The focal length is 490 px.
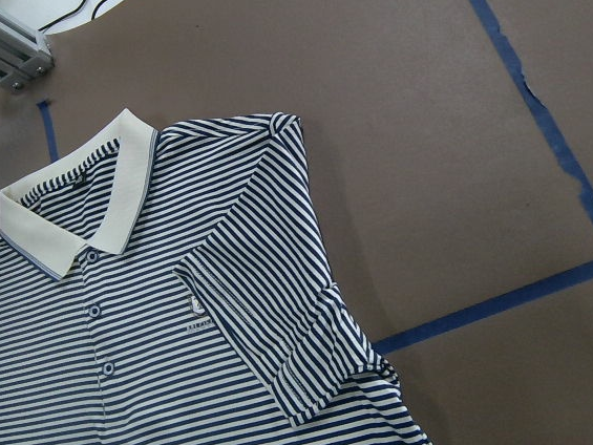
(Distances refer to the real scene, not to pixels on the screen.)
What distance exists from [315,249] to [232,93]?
16.7 centimetres

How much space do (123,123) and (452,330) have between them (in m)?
0.328

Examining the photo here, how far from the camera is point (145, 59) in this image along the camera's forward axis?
46.6 centimetres

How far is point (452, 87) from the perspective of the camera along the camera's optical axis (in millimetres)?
353

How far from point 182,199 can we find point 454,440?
275 mm

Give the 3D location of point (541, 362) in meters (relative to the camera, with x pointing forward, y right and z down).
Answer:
(0.298, 0.150, 0.086)

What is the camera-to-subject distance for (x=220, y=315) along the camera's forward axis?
380 millimetres

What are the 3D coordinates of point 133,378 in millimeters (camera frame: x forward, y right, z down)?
(395, -133, 127)

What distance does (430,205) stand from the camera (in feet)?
1.121

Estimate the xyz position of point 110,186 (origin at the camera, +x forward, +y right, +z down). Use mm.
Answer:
(442, -169, -33)

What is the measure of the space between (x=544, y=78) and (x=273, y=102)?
20.3 centimetres

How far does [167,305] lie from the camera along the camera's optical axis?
0.400 metres

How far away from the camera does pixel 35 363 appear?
0.435 meters

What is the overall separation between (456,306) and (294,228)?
0.410ft

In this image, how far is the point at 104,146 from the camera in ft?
1.461

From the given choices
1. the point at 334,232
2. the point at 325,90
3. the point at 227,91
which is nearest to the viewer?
the point at 334,232

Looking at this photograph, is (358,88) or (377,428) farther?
(358,88)

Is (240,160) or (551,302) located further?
(240,160)

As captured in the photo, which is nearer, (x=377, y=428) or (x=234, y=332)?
(x=377, y=428)

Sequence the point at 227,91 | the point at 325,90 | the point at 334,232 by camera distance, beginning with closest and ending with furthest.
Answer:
1. the point at 334,232
2. the point at 325,90
3. the point at 227,91

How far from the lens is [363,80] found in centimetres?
38.0

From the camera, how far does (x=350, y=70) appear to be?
386 mm

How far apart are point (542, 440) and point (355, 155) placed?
0.734ft
